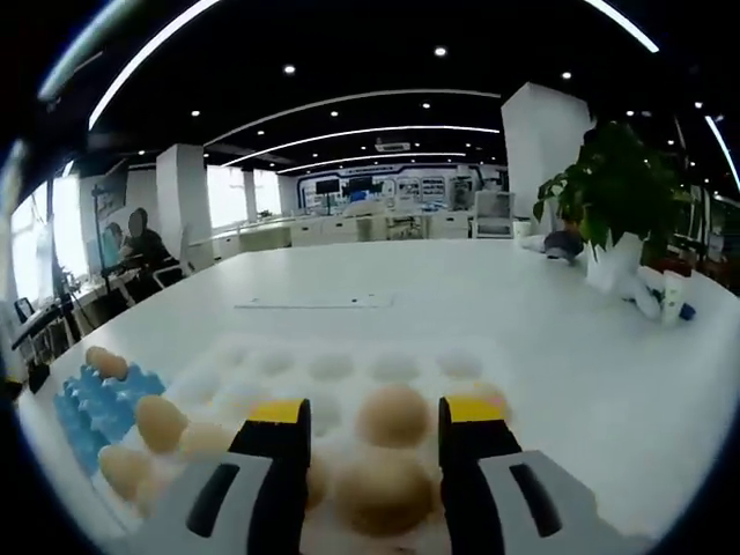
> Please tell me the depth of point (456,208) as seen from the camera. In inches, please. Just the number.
120.1
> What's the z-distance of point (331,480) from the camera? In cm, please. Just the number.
9.5
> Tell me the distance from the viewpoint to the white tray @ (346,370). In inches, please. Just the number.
7.5
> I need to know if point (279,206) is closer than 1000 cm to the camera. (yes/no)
yes
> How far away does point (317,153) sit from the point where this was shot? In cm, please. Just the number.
550.4
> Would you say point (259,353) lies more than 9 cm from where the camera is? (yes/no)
yes
